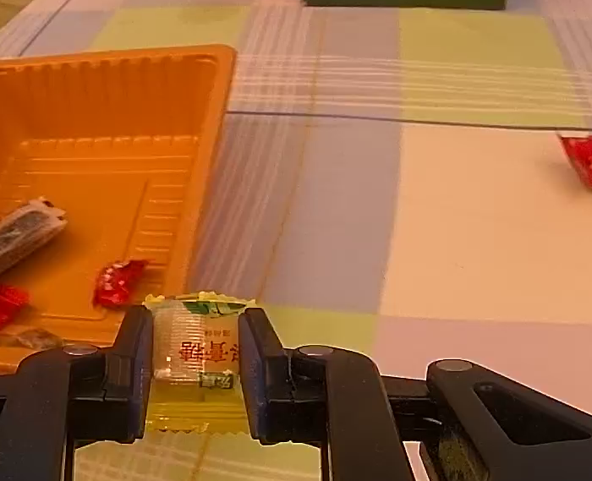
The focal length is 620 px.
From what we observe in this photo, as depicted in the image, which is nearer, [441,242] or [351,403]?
[351,403]

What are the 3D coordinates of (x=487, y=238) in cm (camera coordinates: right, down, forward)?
(12.2, 0.1, 39.1)

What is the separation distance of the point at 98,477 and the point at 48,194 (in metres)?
0.229

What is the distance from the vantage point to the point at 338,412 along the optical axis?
0.083 m

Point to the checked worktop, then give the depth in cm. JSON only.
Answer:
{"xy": [493, 179], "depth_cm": 42.3}

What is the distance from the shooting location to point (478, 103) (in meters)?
0.479

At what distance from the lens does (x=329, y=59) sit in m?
0.531

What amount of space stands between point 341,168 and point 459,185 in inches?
3.31

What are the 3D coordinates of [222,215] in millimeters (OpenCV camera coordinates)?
(-49, -16, 420)

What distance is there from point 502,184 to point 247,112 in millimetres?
205

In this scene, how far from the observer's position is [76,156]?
1.538 ft

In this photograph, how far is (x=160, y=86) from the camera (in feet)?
1.489

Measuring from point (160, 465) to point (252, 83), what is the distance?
12.94 inches

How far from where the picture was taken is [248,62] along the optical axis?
540 mm

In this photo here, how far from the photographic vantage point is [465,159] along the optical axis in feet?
1.437

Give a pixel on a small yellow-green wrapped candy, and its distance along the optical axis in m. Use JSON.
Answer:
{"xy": [197, 352], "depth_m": 0.131}

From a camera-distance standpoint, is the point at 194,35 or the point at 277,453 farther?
the point at 194,35

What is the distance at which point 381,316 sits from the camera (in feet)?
1.177
